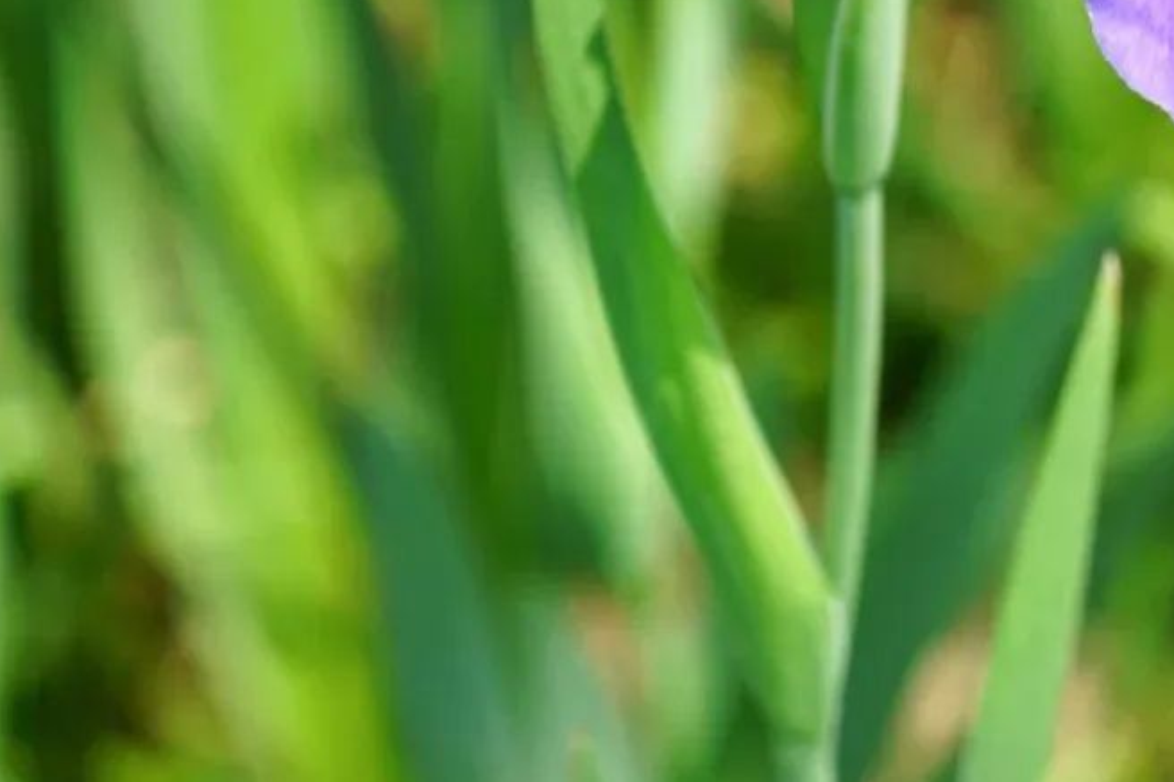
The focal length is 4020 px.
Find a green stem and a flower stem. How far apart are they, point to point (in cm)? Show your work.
Green stem: at (852, 387), depth ~ 43.4 cm
Flower stem: at (840, 557), depth ~ 44.3 cm
Difference in the image plane ~ 1.9 cm
Depth difference = 44.3 - 43.4 = 0.9 cm
Straight-line distance = sqrt(difference in the image plane**2 + depth difference**2) = sqrt(1.9**2 + 0.9**2) = 2.1 cm
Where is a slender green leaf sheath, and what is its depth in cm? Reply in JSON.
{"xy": [688, 380], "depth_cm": 43.2}
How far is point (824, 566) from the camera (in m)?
0.452
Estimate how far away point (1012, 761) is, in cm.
45.7
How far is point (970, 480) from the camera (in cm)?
56.4
